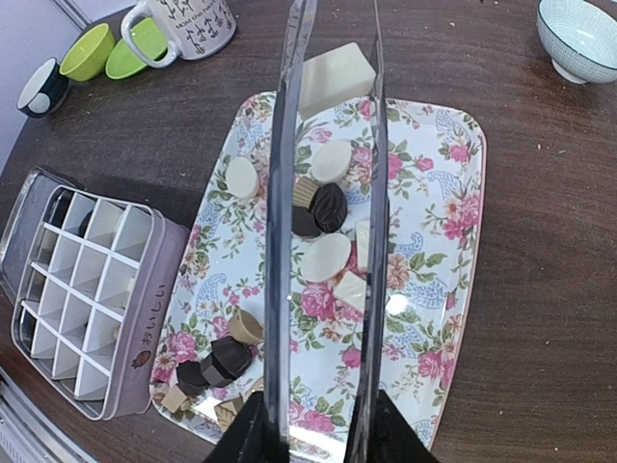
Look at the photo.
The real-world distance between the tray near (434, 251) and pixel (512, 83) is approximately 0.192 metres.
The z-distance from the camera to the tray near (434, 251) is 0.222 metres.
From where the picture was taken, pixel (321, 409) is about 0.204 metres away.
